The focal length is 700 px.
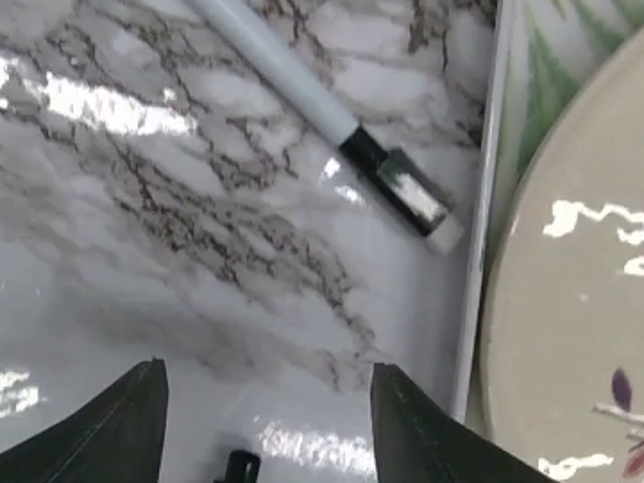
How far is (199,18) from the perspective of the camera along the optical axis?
180mm

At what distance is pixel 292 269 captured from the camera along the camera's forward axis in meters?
0.19

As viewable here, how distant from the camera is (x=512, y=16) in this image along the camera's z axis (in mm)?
183

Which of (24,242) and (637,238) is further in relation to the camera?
(637,238)

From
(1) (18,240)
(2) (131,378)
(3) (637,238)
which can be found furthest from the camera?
(3) (637,238)

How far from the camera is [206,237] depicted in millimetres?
185

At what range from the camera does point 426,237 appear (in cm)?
18.6

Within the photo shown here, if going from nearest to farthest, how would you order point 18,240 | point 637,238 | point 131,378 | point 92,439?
point 92,439 → point 131,378 → point 18,240 → point 637,238

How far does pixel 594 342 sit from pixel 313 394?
81mm

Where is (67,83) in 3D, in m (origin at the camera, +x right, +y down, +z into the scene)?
(-0.063, -0.039, 0.173)

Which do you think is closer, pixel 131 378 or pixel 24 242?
pixel 131 378

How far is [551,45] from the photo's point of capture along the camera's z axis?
0.20m

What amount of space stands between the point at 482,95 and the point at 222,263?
3.36 inches

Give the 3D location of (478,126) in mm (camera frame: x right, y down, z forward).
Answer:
(43, -32, 199)

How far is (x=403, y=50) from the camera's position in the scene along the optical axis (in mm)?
192

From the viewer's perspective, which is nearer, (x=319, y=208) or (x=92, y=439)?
(x=92, y=439)

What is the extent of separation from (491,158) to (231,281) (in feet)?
0.24

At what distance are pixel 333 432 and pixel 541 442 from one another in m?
0.06

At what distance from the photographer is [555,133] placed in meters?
0.18

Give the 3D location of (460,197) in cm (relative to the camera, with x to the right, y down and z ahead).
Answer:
(3.9, -1.2, 20.0)

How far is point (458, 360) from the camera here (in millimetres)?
186

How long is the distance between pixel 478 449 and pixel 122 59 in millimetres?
130

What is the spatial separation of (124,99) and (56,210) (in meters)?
0.03
